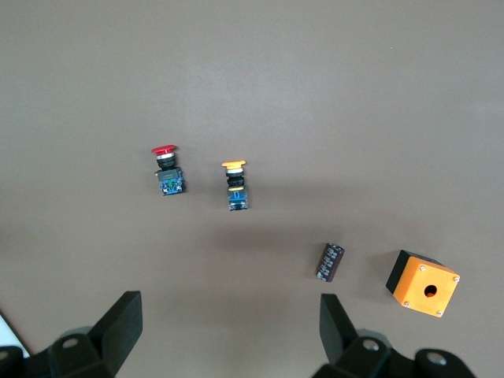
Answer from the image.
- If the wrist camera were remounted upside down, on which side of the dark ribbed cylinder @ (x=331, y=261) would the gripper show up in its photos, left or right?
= right
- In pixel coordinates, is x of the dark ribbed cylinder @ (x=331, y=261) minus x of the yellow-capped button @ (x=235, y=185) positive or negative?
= positive
